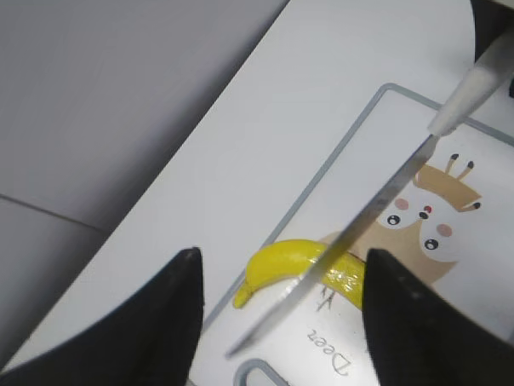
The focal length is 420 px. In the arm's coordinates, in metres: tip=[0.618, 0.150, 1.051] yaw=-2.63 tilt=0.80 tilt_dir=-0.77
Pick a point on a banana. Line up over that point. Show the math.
Banana: pixel (282, 260)
Spot straight below the gripper: (367, 327)
Offset right in the picture ≈ -0.066 m
Offset up in the picture ≈ 0.054 m
Picture right, in the arm's axes = (cos(yaw), sin(yaw)) = (cos(-2.63), sin(-2.63)) = (-0.872, -0.490)
Picture up, in the arm's axes = (-sin(yaw), cos(yaw)) = (0.490, -0.872)
Move = offset right × picture right + offset up × picture up = -0.066 × (-0.872, -0.490) + 0.054 × (0.490, -0.872) = (0.084, -0.015) m
Target = tip + move = (0.618, 0.150) + (0.084, -0.015) = (0.702, 0.135) m
Distance to move = √(0.084² + (-0.015)²) = 0.085 m
Already lined up (within 0.02 m)? 0.085 ≥ 0.02, so no
